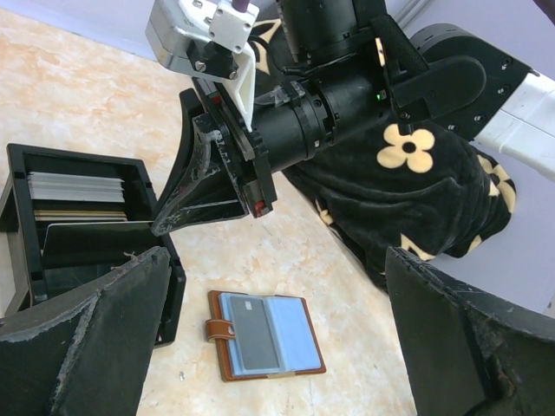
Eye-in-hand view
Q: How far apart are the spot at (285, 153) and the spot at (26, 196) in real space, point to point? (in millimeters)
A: 201 millimeters.
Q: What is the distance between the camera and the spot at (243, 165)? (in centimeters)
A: 25.7 centimeters.
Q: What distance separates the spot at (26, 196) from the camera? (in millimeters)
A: 284 millimeters.
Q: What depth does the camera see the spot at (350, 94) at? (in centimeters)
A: 26.4 centimeters.
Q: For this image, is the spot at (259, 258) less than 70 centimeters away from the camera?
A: Yes.
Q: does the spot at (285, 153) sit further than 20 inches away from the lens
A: No.
